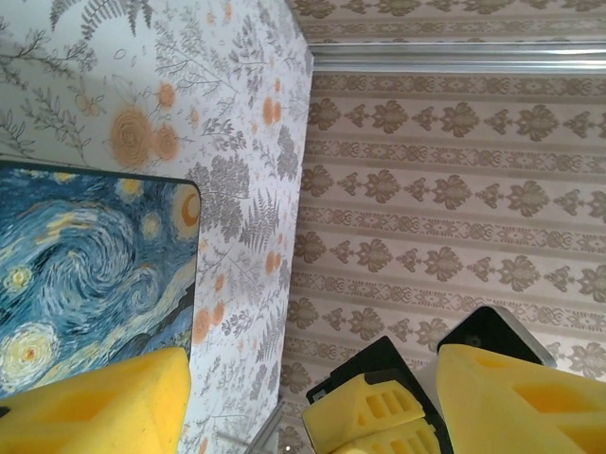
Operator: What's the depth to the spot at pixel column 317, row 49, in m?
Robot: 0.745 metres.
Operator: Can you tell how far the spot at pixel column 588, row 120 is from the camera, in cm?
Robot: The spot at pixel column 588, row 120 sits about 65.8 centimetres away.
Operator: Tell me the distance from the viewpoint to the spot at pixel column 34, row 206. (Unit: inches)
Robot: Its depth is about 5.0 inches.
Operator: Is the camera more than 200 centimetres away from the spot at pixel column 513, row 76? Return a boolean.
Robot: false
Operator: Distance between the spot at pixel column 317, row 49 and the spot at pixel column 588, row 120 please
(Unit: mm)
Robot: That's roughly 521 millimetres.
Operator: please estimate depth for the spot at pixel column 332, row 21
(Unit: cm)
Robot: About 65.5 centimetres.
